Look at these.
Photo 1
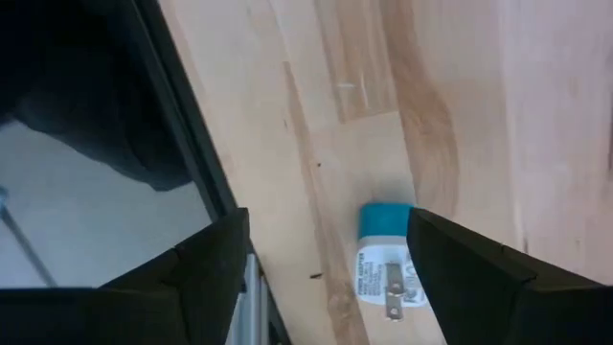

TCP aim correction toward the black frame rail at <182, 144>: 7.8 centimetres to the left / 1.0 centimetres up
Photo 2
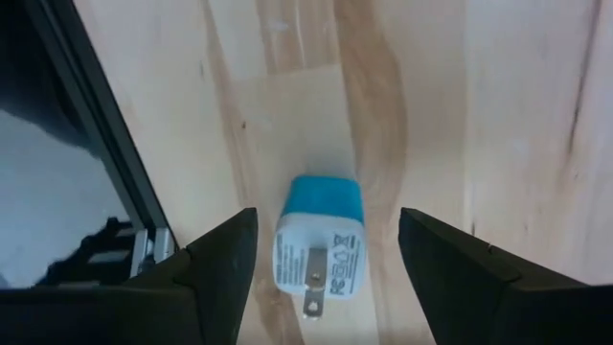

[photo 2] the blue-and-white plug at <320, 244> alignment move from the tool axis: 0.5 centimetres to the left / 0.4 centimetres down
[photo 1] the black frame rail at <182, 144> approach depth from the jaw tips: 6.9 centimetres
